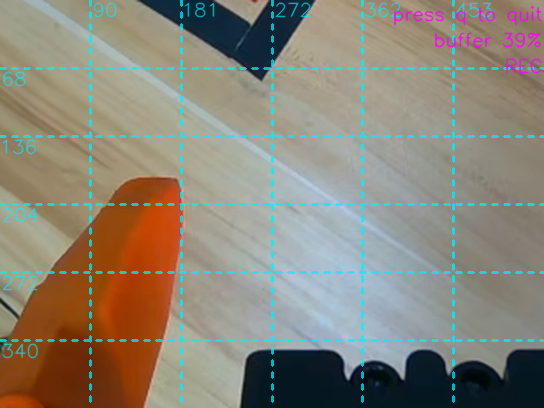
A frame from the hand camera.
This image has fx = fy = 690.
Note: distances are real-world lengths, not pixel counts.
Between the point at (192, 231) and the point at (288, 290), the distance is six centimetres.
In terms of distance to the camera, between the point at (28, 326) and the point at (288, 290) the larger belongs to the point at (288, 290).
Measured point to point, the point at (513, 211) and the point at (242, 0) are seventeen centimetres apart.
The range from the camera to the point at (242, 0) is thirty-four centimetres.
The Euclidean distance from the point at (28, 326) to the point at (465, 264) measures twenty-four centimetres.
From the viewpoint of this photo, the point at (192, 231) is thirty-five centimetres away.
